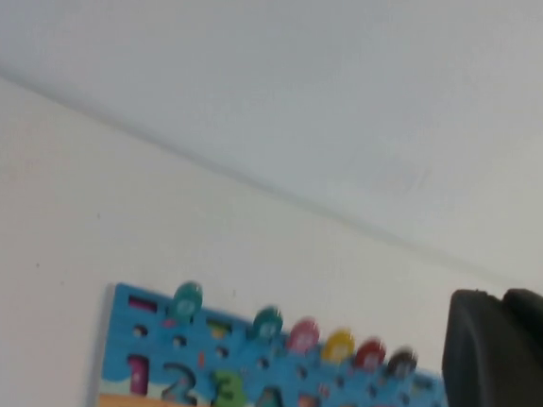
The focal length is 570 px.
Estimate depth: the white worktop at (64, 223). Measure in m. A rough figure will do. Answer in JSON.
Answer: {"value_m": 0.51}
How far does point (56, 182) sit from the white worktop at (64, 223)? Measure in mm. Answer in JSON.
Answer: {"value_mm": 61}
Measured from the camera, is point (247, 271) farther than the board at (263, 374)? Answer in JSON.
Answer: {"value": true}
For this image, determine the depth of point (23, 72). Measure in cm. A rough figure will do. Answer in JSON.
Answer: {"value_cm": 63}
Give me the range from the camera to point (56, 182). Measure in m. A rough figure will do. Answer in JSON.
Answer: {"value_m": 0.55}
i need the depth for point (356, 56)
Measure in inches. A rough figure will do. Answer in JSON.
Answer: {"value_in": 26}
